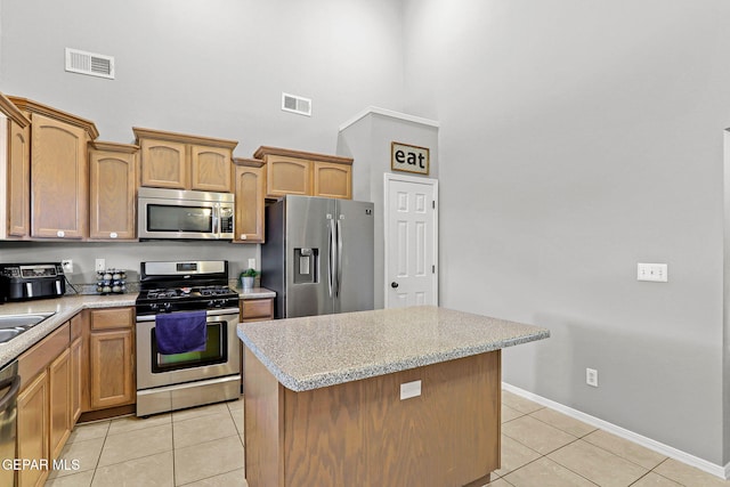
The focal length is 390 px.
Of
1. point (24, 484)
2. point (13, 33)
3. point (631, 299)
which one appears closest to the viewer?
point (24, 484)

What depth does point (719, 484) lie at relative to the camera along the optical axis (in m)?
2.21

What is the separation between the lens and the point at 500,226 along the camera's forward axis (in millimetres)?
3643

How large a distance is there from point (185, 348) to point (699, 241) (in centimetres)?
365

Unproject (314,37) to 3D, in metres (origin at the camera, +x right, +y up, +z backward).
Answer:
(-0.61, 2.48, -4.63)

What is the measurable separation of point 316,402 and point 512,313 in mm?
2541

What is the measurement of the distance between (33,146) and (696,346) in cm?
459

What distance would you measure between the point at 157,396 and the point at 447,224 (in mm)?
3150

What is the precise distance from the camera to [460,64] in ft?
13.6

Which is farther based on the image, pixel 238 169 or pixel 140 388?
pixel 238 169

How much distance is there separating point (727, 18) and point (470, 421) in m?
2.72

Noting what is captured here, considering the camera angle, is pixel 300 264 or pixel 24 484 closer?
pixel 24 484

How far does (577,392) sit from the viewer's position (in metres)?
3.01

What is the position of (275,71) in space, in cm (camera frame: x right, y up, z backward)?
(-102, 195, -438)

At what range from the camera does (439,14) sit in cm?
448

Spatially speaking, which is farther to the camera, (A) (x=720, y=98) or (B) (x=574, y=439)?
(B) (x=574, y=439)

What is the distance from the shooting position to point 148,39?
3.76 meters

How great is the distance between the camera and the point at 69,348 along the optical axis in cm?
249

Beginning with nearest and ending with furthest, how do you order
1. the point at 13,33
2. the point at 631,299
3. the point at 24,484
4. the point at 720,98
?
1. the point at 24,484
2. the point at 720,98
3. the point at 631,299
4. the point at 13,33

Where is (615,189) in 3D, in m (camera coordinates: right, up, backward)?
(1.79, 0.38, -2.76)

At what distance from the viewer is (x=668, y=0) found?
2.49 meters

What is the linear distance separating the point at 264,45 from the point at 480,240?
126 inches

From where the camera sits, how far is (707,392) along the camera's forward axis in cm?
233
